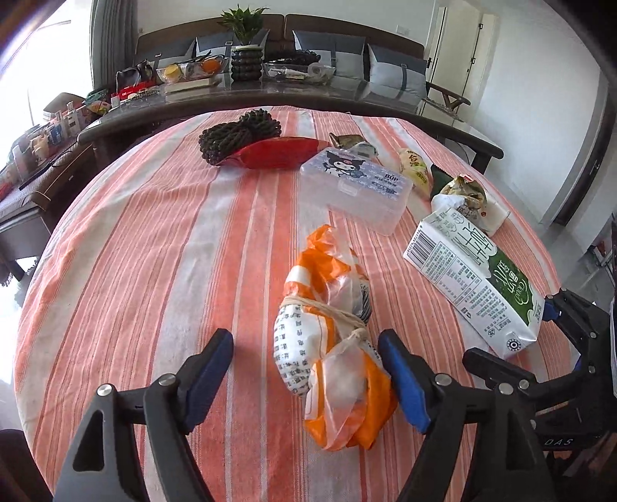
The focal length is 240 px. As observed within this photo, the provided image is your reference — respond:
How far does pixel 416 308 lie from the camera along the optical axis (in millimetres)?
143

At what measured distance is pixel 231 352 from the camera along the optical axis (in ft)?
0.36

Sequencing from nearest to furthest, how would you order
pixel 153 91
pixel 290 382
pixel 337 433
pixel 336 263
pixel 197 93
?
pixel 337 433 → pixel 290 382 → pixel 336 263 → pixel 197 93 → pixel 153 91

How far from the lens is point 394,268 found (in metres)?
0.16

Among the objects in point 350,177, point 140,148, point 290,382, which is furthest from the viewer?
point 140,148

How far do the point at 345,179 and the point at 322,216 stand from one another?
37 mm

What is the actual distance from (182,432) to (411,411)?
0.254 ft

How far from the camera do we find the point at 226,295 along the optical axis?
137 millimetres

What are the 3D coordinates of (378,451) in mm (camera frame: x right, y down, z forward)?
(37, 93, 87)

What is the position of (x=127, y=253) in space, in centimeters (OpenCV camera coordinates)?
(-13.8, -1.0, 14.7)

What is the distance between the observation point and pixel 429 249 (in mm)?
147

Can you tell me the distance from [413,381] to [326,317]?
0.144 ft

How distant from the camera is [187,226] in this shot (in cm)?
17.1

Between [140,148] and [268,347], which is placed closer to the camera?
[268,347]

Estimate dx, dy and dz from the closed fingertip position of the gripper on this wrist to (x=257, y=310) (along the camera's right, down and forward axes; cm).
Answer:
(-2.7, -1.0, 0.3)

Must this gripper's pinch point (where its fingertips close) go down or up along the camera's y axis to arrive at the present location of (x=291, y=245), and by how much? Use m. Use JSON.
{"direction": "up", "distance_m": 0.050}

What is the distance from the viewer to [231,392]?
102 mm

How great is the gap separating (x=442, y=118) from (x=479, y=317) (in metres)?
0.74

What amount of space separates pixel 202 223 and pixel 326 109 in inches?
16.90

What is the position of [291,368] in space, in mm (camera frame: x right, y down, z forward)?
(-5, 41, 89)

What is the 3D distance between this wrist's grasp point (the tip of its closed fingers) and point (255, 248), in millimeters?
66

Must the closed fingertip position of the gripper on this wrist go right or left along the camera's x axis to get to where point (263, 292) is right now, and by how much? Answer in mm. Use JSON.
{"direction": "left", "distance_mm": 24}

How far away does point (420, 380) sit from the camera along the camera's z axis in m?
0.07

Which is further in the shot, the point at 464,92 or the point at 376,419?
the point at 464,92

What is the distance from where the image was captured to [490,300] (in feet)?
0.39

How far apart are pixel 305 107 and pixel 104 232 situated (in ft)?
1.50
